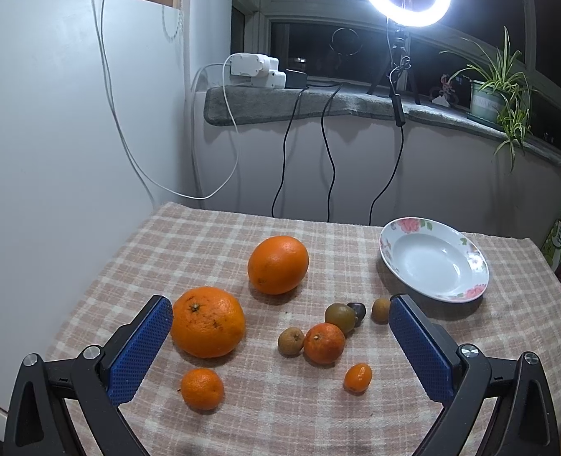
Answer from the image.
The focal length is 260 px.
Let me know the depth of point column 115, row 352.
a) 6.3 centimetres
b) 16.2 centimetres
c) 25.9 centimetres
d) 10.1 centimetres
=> a
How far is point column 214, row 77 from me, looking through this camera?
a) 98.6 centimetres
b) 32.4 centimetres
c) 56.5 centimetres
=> c
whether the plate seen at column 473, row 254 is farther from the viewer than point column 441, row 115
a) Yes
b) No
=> b
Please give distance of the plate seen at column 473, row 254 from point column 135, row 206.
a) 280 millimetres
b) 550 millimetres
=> b
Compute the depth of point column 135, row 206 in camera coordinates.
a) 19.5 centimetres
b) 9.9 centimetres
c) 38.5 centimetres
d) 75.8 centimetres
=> c
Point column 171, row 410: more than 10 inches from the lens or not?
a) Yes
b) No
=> b
